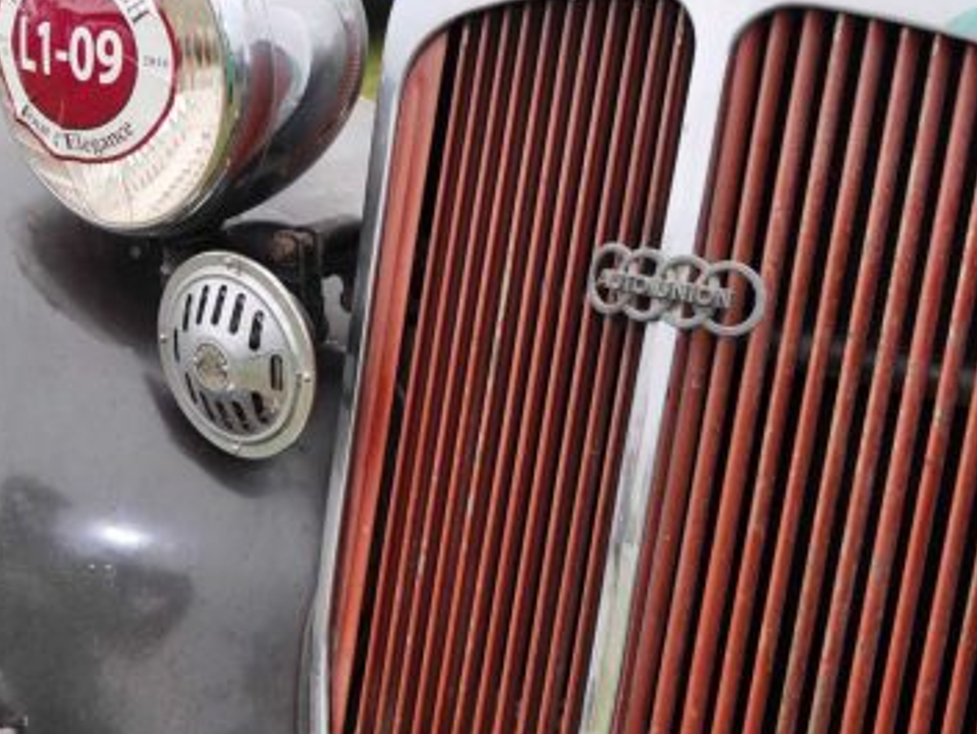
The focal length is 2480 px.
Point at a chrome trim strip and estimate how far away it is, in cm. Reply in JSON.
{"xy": [637, 499], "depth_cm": 168.5}
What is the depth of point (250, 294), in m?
1.883
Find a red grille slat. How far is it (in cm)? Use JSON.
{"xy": [867, 497], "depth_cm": 162.0}
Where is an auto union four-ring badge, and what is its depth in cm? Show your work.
Position in the image: (676, 289)
Edges: (593, 275), (768, 306)
Span in pixels = √((768 - 593)² + (306 - 275)²) = 178 px
Real span ≈ 11.8 cm
Distance from the camera = focal length × real span / span in pixels = 2480 × 11.8 / 178 = 164.4 cm
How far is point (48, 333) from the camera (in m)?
2.020
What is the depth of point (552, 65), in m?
1.772
